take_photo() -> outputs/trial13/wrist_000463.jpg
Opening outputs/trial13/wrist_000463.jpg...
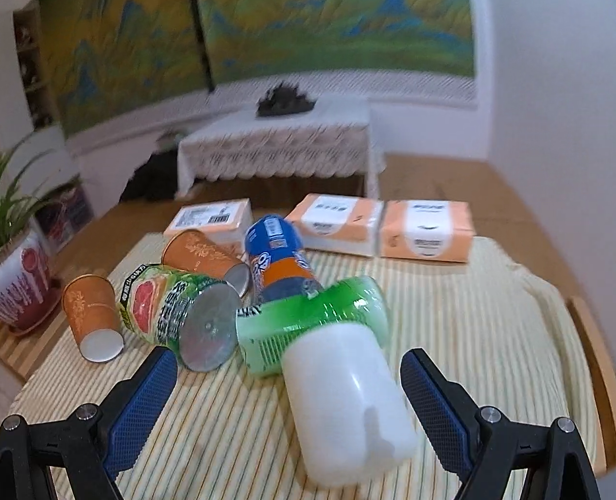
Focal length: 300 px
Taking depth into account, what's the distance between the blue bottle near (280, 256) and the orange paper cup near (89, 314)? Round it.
21 cm.

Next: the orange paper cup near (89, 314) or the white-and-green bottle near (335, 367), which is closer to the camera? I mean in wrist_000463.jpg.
The white-and-green bottle.

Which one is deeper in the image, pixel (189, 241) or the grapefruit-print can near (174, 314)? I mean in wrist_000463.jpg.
Pixel (189, 241).

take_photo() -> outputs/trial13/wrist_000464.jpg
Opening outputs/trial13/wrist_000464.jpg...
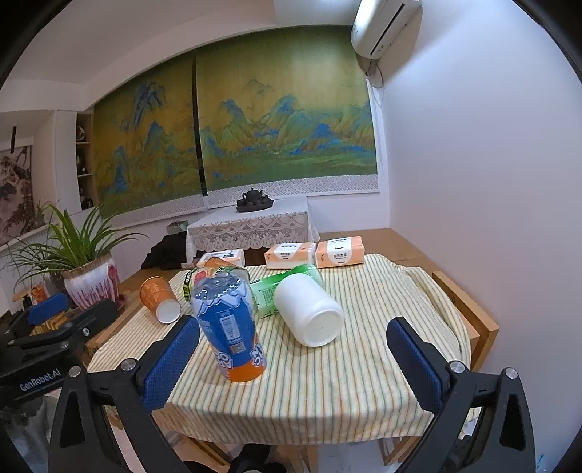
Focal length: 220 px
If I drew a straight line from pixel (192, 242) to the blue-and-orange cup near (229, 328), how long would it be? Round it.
119 cm.

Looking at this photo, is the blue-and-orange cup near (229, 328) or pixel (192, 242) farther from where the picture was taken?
Pixel (192, 242).

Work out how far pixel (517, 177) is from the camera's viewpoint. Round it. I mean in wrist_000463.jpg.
114 cm.

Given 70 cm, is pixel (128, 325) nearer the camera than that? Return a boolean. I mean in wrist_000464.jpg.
True

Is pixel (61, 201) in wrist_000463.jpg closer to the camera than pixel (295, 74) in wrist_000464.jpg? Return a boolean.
False

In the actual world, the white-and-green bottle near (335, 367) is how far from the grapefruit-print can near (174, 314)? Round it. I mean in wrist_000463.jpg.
13 cm.

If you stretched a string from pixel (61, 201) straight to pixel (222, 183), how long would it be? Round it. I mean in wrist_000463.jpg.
165 cm.

